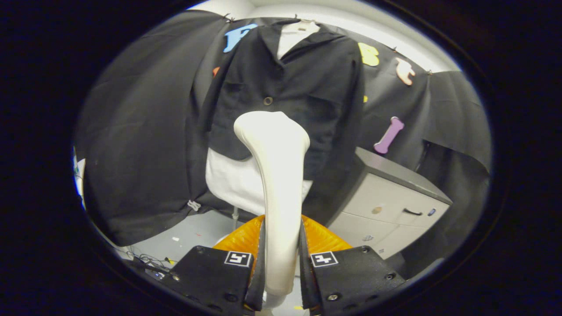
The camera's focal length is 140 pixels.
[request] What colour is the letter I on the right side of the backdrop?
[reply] The letter I is purple.
[request] What's the distance to the white garment steamer @ (x=276, y=175) from the camera position?
[reply] 12.8cm
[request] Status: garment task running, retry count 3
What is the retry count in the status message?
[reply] 3 retries
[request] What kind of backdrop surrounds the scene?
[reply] Dark fabric curtains
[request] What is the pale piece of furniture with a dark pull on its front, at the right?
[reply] A cabinet
